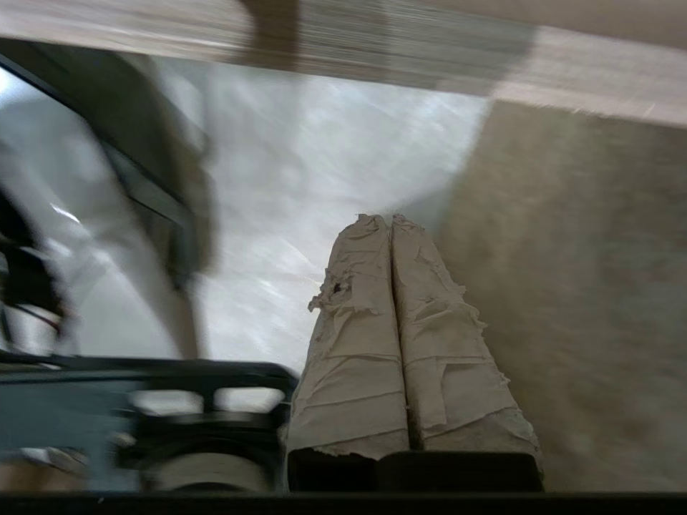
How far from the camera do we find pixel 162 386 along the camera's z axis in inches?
10.91

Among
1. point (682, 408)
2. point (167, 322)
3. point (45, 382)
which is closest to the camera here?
point (45, 382)

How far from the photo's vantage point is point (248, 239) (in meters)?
0.77

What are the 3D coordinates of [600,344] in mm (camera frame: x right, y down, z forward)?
(251, 85, 451)

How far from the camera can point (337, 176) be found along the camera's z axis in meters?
0.70

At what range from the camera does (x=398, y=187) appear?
2.381ft

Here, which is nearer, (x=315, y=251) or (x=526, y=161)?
(x=526, y=161)

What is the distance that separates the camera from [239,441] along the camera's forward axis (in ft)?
0.89

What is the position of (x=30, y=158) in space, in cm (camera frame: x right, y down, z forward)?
(-24.2, -7.7, 35.8)

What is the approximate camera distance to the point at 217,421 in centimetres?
27.8

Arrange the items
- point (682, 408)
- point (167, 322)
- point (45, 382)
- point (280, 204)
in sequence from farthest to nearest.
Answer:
point (280, 204), point (167, 322), point (682, 408), point (45, 382)

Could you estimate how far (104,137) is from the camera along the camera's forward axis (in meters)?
0.38

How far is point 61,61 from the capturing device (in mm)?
361

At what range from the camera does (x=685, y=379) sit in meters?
0.37

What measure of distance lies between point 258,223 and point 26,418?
506 mm

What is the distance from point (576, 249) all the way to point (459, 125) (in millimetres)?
260

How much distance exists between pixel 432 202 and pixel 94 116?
0.52 metres

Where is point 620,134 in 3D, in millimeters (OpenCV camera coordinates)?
(258, -114, 430)

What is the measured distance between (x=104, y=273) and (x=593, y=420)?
0.51m

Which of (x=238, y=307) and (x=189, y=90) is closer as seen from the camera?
(x=189, y=90)

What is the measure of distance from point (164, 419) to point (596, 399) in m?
0.40

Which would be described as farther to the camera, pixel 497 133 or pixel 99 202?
pixel 497 133

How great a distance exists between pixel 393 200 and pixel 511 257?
0.22m
